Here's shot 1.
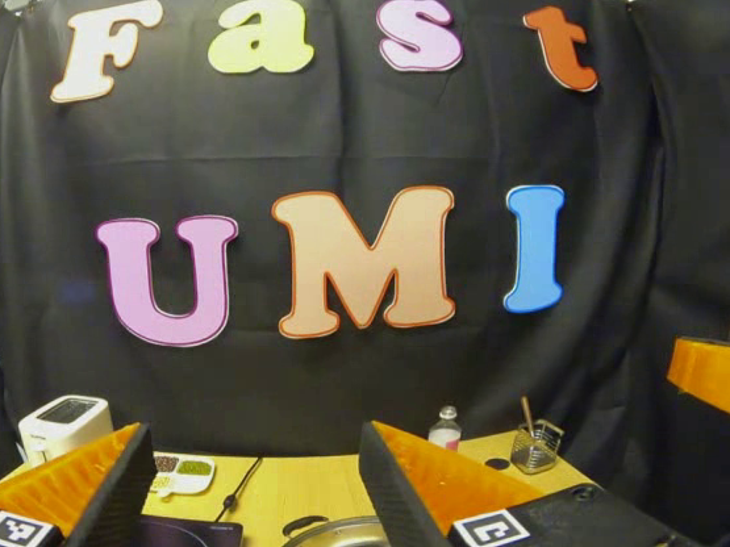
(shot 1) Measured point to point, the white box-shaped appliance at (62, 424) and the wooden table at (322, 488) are 49.3 cm apart.
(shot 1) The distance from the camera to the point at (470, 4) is 75.4 cm.
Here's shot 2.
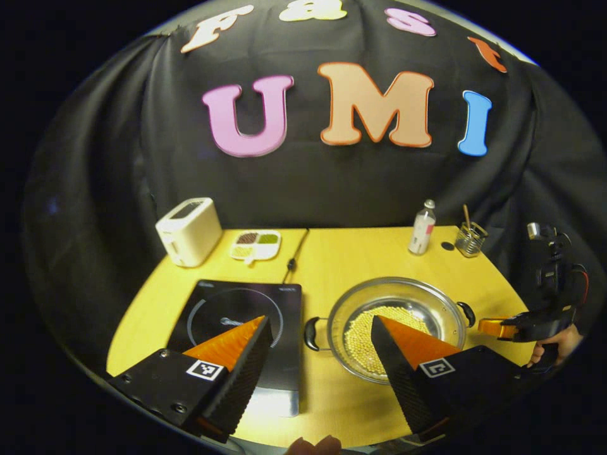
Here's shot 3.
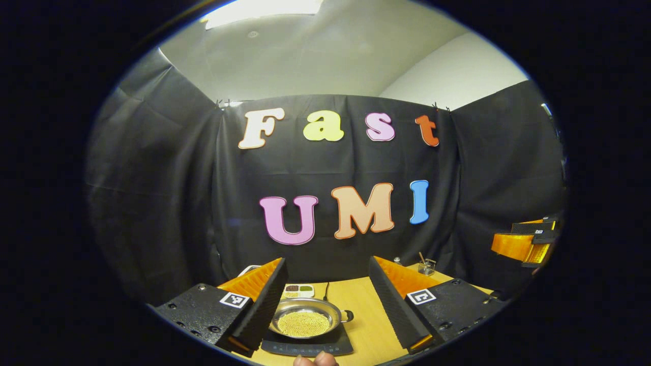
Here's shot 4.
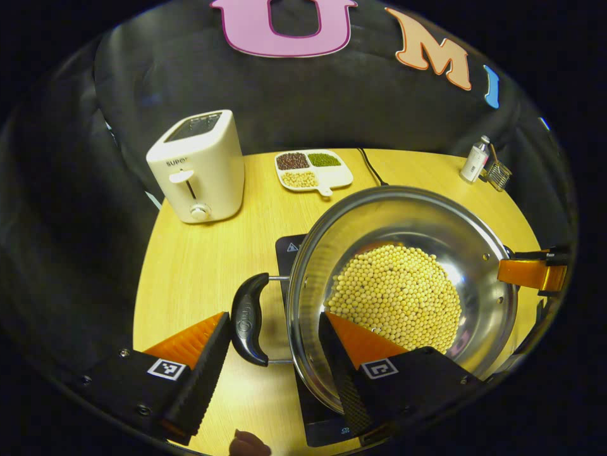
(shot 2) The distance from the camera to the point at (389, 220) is 65.8 cm.
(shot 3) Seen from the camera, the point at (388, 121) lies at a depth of 87.0 cm.
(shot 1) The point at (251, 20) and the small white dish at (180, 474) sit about 105.0 cm from each other.
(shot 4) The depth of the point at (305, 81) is 31.2 cm.
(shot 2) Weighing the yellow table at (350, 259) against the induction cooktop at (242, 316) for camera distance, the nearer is the induction cooktop.
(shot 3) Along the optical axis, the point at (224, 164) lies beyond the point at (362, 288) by 10.5 cm.
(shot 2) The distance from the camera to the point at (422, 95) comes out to 38.0 cm.
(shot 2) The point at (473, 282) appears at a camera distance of 40.4 cm.
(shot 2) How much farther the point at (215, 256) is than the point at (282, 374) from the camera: 36.8 cm.
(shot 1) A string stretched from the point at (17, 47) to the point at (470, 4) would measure 109.2 cm.
